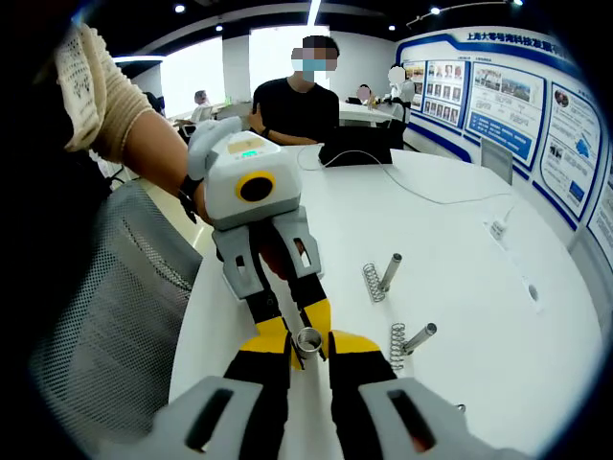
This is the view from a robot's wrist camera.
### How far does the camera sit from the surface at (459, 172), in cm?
The surface at (459, 172) sits about 58.5 centimetres away.

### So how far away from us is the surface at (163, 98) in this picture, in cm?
It's about 268.5 centimetres away.

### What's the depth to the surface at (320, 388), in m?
0.152 metres, roughly.

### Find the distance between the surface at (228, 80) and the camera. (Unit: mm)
Roughly 3067 millimetres from the viewpoint.

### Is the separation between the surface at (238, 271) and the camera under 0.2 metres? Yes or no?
Yes

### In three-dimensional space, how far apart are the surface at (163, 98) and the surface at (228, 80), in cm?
The distance is about 152.1 centimetres.

